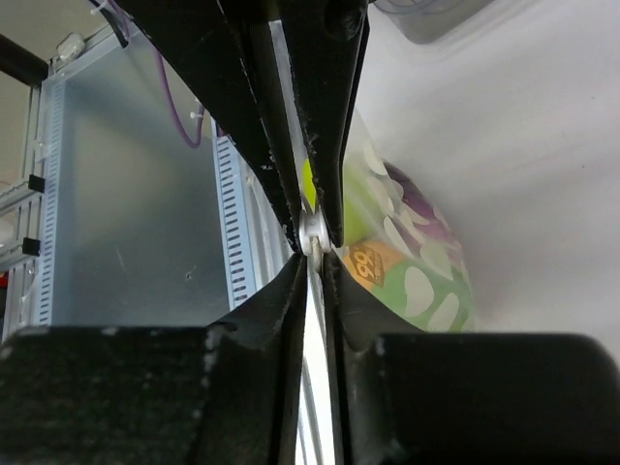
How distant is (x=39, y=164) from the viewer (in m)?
0.719

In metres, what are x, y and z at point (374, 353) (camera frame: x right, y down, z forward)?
(0.007, 0.013, 0.041)

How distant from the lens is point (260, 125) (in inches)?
4.42

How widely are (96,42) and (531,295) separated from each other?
858 mm

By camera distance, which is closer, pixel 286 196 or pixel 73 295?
pixel 286 196

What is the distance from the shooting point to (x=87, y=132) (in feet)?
2.220

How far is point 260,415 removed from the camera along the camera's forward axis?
0.197ft

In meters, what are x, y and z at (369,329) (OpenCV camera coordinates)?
(0.011, 0.019, 0.077)

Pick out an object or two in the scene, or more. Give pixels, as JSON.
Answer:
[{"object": "purple eggplant", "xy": [426, 208]}, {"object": "bag", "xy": [417, 281]}]

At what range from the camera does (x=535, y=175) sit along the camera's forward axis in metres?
0.355

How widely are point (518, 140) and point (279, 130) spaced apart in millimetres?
334

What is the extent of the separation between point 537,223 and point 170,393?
0.381 m

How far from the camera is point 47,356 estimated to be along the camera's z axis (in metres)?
0.033

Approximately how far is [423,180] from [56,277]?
0.590 meters

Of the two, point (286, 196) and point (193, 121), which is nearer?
point (286, 196)

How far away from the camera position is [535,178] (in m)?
0.354

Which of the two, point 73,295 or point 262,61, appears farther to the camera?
point 73,295

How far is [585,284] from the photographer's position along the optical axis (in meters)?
0.318
